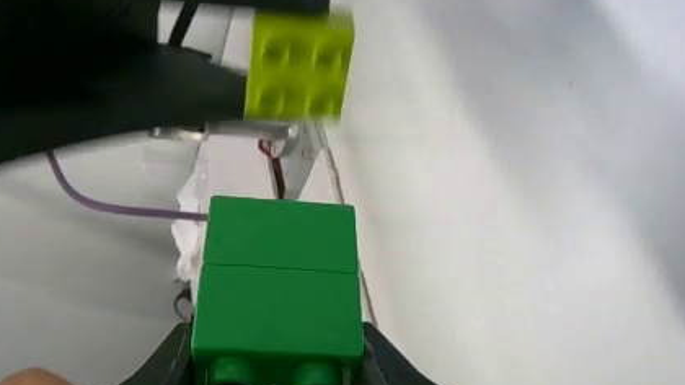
Compute the real length of the green brick at (266, 234). [cm] Just the number. -> 3.0
